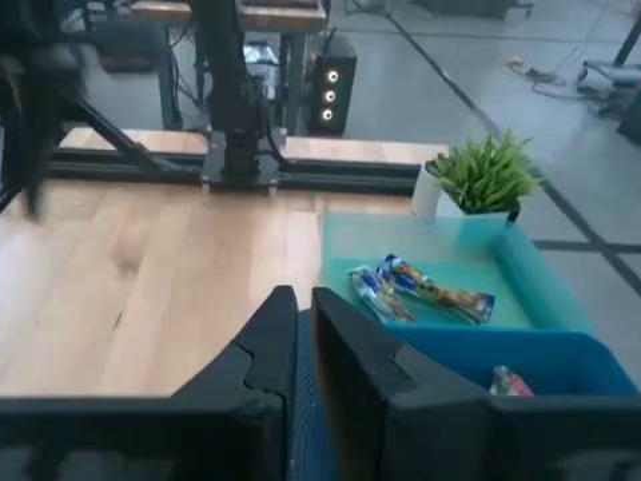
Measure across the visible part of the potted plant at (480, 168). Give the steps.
Real span ≈ 9.4 cm
Opposite edges: (475, 143), (489, 213)
Apparent span = √((489 - 475)² + (213 - 143)²) = 71 px
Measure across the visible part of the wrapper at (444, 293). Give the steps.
Real span ≈ 13.6 cm
Opposite edges: (380, 267), (490, 312)
Apparent span = √((490 - 380)² + (312 - 267)²) = 119 px
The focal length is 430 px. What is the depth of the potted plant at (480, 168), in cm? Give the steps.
Distance = focal length × real span / apparent span = 430 × 9.4 / 71 = 56.9 cm
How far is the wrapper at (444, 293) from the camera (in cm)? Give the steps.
Distance = focal length × real span / apparent span = 430 × 13.6 / 119 = 49.1 cm
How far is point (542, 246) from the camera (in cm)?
221.7
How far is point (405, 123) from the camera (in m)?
3.370
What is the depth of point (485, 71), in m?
4.643
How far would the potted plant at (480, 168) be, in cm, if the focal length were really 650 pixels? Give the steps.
Distance = focal length × real span / apparent span = 650 × 9.4 / 71 = 86.1 cm
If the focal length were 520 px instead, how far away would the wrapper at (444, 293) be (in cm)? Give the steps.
Distance = focal length × real span / apparent span = 520 × 13.6 / 119 = 59.4 cm
